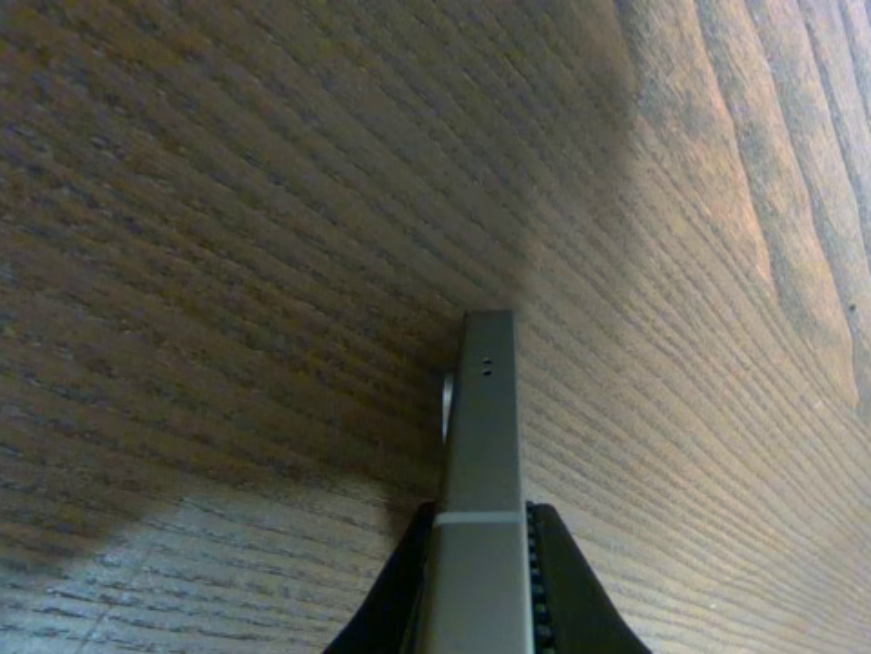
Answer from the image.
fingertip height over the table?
1.8 centimeters
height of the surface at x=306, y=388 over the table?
0.0 centimeters
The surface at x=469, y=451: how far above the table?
2.4 centimeters
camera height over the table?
8.0 centimeters
